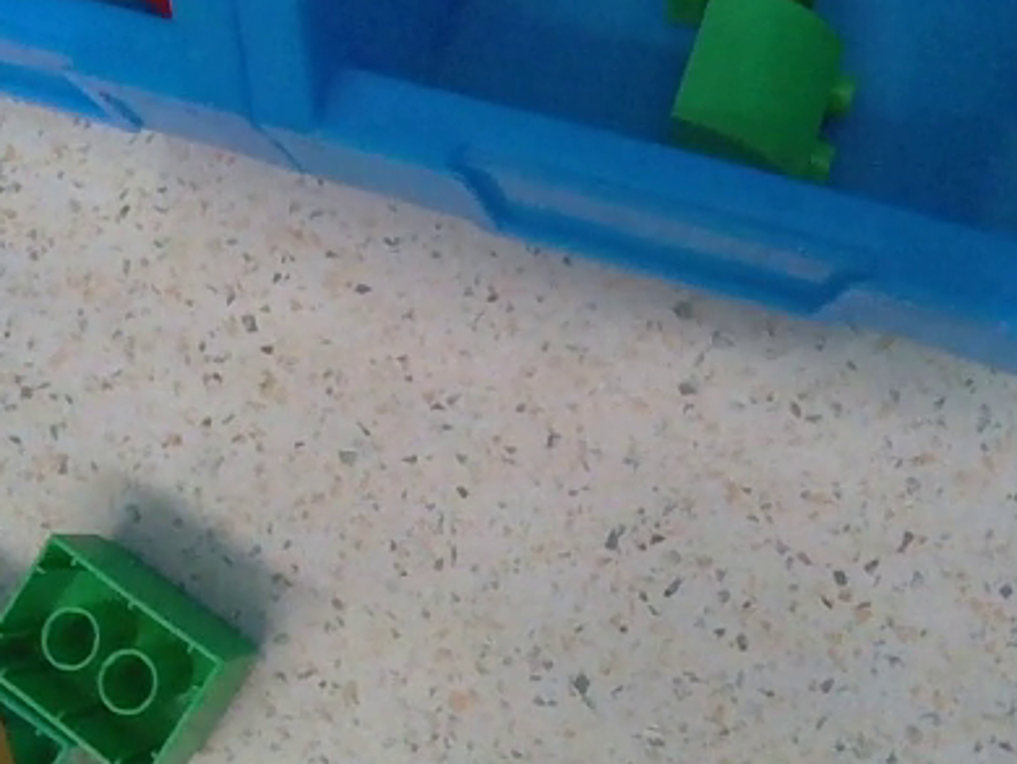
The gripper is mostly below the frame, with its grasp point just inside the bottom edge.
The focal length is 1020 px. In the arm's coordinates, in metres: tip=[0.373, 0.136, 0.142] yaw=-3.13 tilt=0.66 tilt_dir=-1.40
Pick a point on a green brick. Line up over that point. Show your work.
Green brick: pixel (118, 655)
Where the gripper would land: (587, 648)
Error right in the picture ≈ -0.095 m
Error up in the picture ≈ 0.000 m
Picture right, in the arm's axes = (cos(yaw), sin(yaw)) = (cos(-3.13), sin(-3.13)) = (-1.000, -0.012)
Picture up, in the arm's axes = (-sin(yaw), cos(yaw)) = (0.012, -1.000)
Move = error right * picture right + error up * picture up = -0.095 * (-1.000, -0.012) + 0.000 * (0.012, -1.000) = (0.095, 0.001) m
Goal = tip + move = (0.373, 0.136) + (0.095, 0.001) = (0.468, 0.137) m
Distance to move = sqrt(0.095^2 + 0.001^2) = 0.095 m
Lined up to begin with (within 0.02 m)? 0.095 >= 0.02, so no
